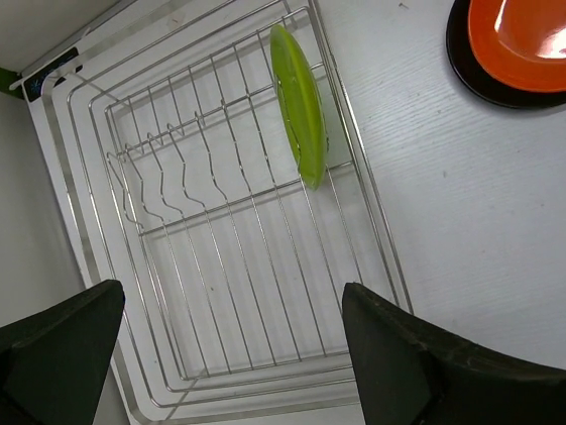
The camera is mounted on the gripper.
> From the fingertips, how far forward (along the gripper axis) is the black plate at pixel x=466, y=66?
Approximately 28.7 centimeters
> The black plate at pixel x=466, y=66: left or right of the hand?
Right
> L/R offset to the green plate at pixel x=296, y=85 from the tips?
Right by 4.5 centimeters
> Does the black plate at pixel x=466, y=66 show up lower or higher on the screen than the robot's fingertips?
Higher
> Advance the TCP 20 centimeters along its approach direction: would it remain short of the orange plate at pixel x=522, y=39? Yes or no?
Yes
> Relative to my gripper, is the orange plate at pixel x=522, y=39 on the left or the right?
Right
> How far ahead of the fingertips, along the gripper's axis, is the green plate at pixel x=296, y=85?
Approximately 21.6 centimeters
